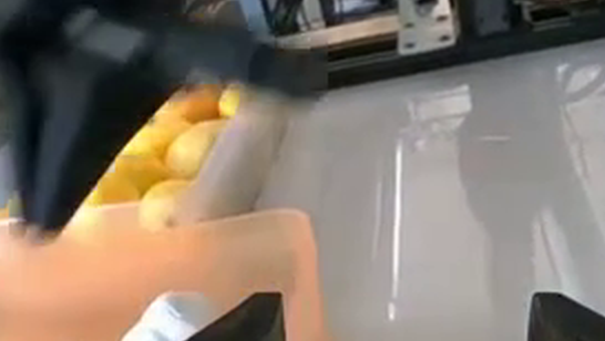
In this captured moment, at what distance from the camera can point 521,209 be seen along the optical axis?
1.329ft

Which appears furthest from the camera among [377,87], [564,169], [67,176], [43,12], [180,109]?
[377,87]

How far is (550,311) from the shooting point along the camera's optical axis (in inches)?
3.77

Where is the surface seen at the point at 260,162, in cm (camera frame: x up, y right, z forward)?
(0.5, -2.9, 51.0)

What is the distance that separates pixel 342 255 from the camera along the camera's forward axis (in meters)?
0.415

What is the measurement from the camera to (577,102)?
49.5 centimetres

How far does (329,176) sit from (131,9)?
279mm

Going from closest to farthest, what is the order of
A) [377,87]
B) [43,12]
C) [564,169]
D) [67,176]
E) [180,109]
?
[43,12] → [67,176] → [564,169] → [180,109] → [377,87]

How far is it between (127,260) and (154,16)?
0.177 m

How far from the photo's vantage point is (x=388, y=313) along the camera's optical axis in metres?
0.360

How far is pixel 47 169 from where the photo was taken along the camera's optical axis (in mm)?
261

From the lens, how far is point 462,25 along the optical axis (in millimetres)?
614

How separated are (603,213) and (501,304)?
88 millimetres

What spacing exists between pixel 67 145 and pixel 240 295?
141 mm

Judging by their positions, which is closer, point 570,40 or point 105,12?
point 105,12

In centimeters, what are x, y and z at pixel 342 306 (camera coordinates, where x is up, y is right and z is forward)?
(-7.2, 2.1, 37.4)

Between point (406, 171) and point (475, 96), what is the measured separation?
111 mm

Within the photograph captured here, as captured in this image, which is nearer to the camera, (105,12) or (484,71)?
(105,12)

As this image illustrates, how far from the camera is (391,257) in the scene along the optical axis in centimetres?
39.9

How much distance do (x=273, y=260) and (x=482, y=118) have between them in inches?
9.11

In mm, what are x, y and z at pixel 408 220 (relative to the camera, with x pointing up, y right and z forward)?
(-30, 64, 428)

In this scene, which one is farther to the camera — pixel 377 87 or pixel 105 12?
pixel 377 87

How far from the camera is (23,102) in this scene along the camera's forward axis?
0.830ft
